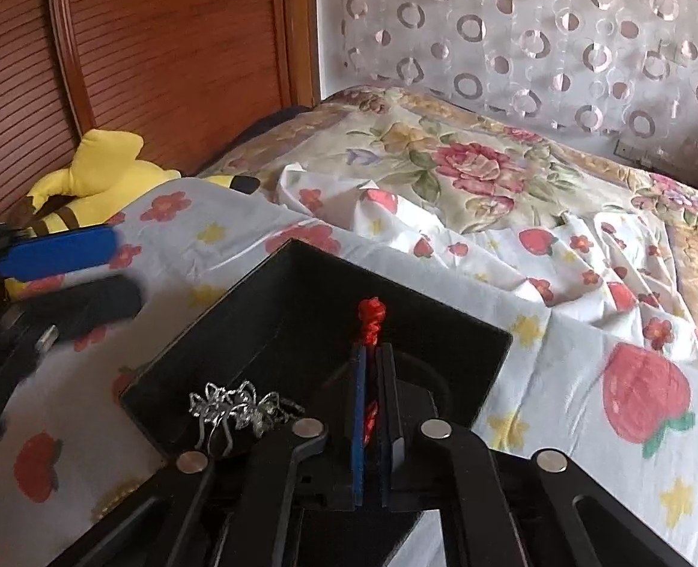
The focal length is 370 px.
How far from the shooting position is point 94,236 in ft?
0.444

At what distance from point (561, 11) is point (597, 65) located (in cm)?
31.0

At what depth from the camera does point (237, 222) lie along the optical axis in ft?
1.030

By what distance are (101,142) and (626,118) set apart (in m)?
2.024

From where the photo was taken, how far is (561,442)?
16.5 cm

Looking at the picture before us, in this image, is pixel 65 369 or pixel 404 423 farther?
pixel 65 369

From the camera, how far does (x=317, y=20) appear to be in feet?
5.812

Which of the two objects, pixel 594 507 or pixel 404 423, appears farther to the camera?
pixel 404 423

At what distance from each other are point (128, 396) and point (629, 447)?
262mm

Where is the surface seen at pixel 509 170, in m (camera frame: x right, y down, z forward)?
(0.424, -0.299, 0.886)

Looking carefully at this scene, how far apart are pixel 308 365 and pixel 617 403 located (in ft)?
0.624

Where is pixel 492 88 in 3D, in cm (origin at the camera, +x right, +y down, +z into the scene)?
(72.5, -99.3, 160.2)

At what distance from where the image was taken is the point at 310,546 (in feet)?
0.447

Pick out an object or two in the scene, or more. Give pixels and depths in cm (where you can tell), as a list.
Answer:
- black jewelry box (265, 280): 19.5 cm
- yellow plush toy (97, 166): 50.3 cm
- silver hair comb (235, 403): 17.3 cm
- red cord bracelet (371, 322)

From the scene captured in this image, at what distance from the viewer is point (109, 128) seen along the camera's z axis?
668 mm

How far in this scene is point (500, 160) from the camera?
926 mm

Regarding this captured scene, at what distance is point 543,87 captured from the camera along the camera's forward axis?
4.758ft

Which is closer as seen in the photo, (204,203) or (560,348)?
(560,348)
